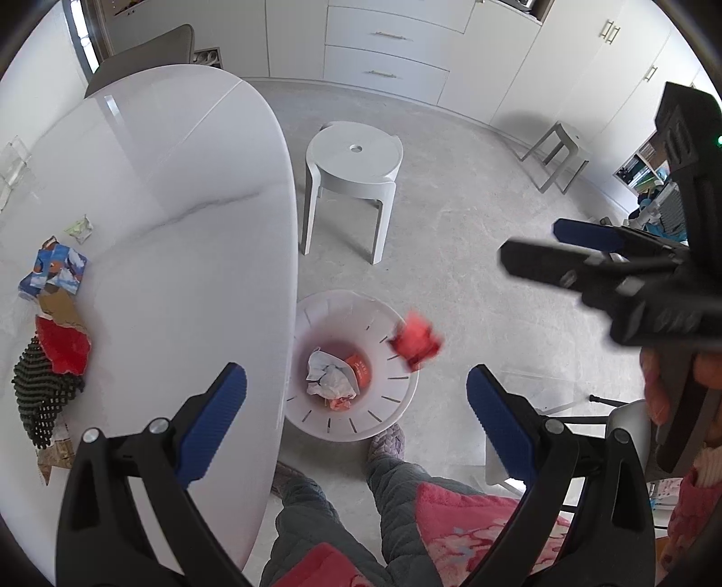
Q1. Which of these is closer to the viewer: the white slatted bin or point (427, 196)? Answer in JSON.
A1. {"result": "white slatted bin"}

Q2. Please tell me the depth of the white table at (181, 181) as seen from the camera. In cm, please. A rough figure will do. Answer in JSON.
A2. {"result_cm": 26}

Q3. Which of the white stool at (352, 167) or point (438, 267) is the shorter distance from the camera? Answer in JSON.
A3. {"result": "white stool at (352, 167)"}

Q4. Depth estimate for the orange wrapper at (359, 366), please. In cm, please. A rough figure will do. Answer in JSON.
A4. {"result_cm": 64}

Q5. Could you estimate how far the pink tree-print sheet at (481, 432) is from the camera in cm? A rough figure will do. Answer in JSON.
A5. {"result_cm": null}

